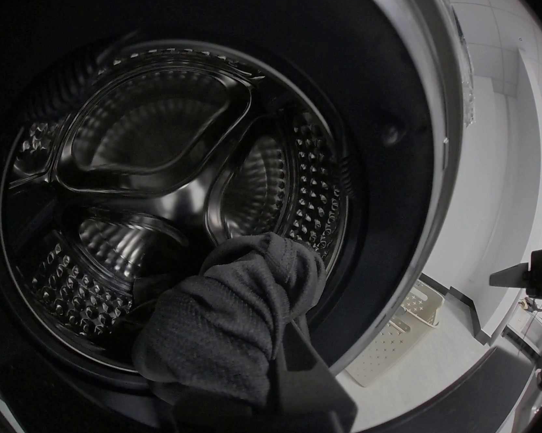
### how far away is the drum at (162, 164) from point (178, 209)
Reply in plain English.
The estimated distance from the drum at (162, 164) to point (178, 209) is 8.3 cm.

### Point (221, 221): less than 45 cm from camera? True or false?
true

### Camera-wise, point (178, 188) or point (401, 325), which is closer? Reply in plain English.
Of point (178, 188) and point (401, 325), the one in front from the camera's view is point (178, 188).

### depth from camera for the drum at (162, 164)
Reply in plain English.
In this image, the depth of the drum at (162, 164) is roughly 23.3 cm.

